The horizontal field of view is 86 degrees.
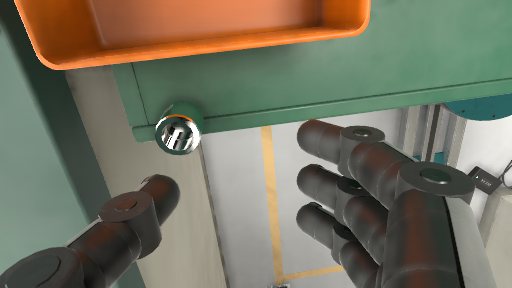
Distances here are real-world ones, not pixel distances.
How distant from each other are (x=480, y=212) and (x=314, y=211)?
1589 mm

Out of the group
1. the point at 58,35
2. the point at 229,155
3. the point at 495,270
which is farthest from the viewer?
the point at 495,270

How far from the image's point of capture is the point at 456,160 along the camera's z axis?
1117 mm

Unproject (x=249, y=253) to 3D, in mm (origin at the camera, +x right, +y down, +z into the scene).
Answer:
(-29, 494, 1246)

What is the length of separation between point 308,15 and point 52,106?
19.0 cm

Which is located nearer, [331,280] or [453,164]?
[453,164]

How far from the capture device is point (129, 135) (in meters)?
0.370

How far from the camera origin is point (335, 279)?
1.382 m

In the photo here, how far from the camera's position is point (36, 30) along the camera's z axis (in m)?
0.126

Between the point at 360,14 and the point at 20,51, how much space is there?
7.88 inches

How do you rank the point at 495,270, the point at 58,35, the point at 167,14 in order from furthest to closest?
the point at 495,270
the point at 167,14
the point at 58,35

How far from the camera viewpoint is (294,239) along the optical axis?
1243mm

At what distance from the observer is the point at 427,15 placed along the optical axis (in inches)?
8.19

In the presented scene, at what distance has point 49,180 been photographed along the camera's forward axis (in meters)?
0.201

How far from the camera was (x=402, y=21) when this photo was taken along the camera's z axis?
0.681 feet

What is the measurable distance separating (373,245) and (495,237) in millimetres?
1621

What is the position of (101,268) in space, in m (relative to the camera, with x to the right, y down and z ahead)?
(-0.049, 0.039, 0.087)

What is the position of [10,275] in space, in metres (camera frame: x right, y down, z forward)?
(-0.068, 0.037, 0.077)

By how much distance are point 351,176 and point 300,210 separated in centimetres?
4.4

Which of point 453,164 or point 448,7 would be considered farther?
point 453,164

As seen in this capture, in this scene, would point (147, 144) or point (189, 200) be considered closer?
point (147, 144)

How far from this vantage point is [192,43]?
0.548ft

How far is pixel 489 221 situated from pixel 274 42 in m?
1.615
